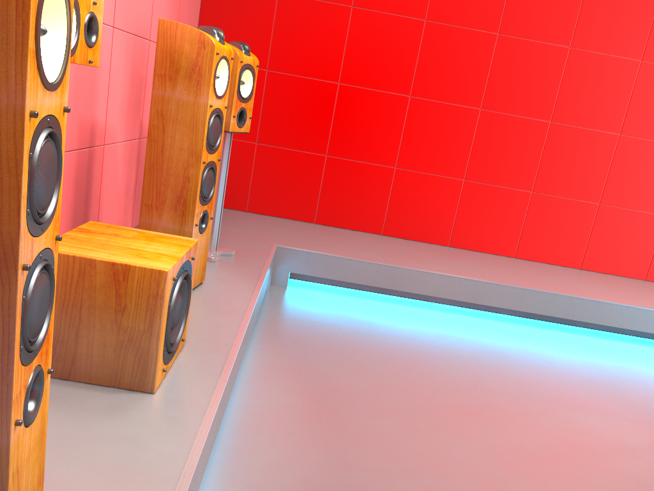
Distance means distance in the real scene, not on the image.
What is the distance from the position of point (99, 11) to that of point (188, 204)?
76 centimetres

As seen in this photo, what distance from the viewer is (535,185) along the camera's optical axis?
406 centimetres

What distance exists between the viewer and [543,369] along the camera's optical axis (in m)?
2.88

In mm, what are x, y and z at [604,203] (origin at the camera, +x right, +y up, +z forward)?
(2003, 302, 4088)

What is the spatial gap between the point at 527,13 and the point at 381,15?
98 cm

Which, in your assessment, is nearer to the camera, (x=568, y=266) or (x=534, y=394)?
(x=534, y=394)

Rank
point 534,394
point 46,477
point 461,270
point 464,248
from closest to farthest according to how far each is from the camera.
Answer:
point 46,477, point 534,394, point 461,270, point 464,248

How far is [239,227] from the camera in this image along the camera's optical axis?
3.62 meters

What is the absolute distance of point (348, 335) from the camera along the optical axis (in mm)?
2855

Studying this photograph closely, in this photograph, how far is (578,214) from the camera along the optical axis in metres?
4.11

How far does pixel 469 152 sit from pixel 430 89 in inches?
20.6

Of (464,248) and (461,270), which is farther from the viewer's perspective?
(464,248)

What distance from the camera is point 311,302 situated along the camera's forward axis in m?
3.24

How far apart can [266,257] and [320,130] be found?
1.29 m

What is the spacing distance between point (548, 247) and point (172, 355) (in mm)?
3243

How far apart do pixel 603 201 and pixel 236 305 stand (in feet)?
9.86

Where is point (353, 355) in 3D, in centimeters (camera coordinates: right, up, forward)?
(12, -51, 263)

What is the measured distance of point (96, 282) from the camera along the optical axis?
4.86 ft

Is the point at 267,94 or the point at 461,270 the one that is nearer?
the point at 461,270

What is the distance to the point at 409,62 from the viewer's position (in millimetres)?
3859

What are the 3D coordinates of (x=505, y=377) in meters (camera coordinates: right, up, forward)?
(0.85, -0.63, 2.70)

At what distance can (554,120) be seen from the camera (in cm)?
395

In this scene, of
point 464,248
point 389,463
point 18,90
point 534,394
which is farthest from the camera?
point 464,248
